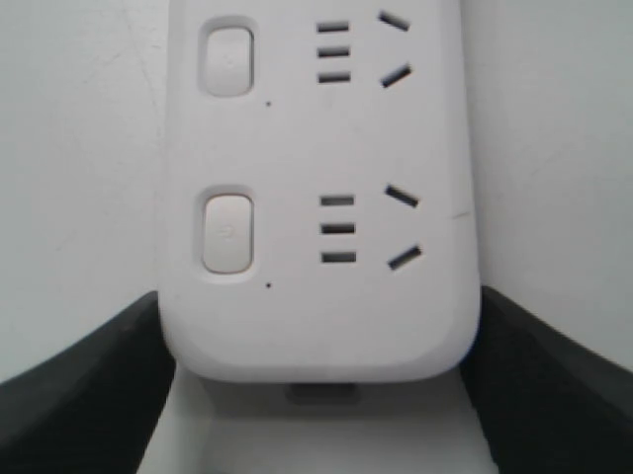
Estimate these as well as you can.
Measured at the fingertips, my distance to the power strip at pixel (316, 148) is 0.05 meters.
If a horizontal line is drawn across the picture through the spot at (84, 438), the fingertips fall above it.
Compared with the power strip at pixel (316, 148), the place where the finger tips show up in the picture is lower.
